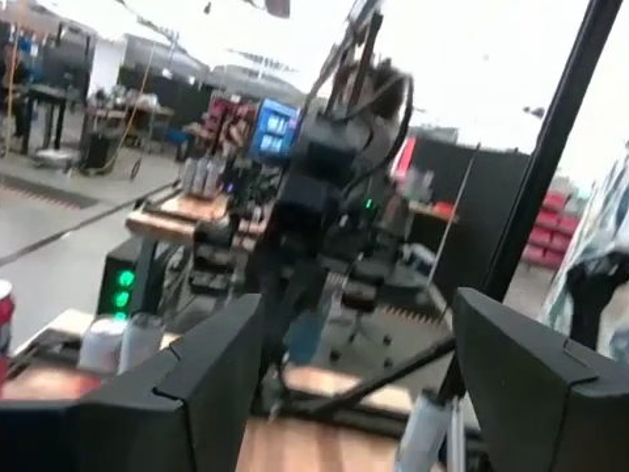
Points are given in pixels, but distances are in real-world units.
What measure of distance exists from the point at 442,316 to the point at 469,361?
404.5cm

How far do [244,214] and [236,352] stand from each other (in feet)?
5.683

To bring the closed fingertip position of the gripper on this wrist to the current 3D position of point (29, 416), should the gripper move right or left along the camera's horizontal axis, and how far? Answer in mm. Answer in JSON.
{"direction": "left", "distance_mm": 34}

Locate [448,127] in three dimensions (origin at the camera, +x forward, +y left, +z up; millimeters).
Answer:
(4533, -1429, 1151)

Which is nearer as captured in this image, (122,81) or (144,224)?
(144,224)

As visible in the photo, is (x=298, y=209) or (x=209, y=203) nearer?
(x=298, y=209)

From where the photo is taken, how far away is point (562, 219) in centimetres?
433.0

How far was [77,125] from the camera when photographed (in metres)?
4.998

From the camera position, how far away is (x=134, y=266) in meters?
2.129

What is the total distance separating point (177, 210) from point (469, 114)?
11.777 ft

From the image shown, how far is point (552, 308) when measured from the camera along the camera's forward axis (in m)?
2.700

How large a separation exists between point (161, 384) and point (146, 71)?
18.536 feet

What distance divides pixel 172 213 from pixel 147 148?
3.783m

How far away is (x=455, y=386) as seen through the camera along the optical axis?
29.89 inches

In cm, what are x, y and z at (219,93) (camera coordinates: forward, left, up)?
(502.5, 112.7, 168.1)

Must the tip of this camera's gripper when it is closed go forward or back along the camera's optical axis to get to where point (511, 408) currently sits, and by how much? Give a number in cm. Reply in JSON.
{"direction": "back", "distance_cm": 3.3}

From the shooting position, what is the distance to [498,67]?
4285mm

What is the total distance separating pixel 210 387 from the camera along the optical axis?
2.64 inches

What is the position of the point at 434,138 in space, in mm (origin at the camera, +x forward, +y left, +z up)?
(4496, -1264, 1031)

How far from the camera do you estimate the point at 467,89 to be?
14.492ft

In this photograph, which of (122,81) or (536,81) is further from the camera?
(122,81)

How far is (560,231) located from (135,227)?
4205 mm

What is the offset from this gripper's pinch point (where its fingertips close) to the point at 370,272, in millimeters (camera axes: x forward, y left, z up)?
(289, -42, -14)

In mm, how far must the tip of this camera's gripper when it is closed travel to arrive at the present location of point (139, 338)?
594

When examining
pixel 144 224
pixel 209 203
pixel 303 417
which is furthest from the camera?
pixel 209 203

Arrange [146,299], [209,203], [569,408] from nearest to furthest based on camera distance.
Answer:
[569,408]
[146,299]
[209,203]

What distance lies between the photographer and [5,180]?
4.215 m
